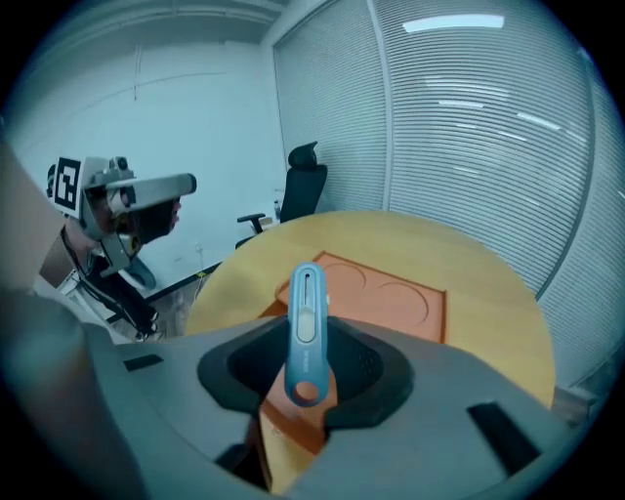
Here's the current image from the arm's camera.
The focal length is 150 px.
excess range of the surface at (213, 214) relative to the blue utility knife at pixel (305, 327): 1.35 m
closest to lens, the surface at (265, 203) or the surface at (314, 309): the surface at (314, 309)
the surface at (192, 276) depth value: 1.49 m
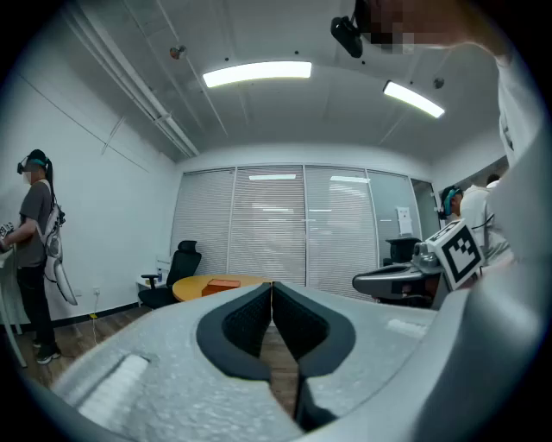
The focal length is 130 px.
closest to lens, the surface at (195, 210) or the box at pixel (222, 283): the box at pixel (222, 283)
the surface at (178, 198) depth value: 2.05 m
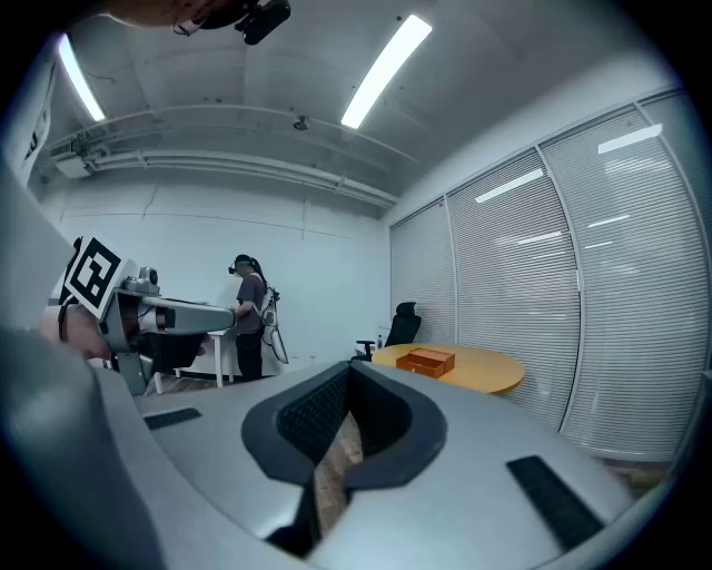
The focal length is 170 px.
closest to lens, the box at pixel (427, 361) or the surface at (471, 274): the box at pixel (427, 361)
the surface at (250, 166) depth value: 1.73 m
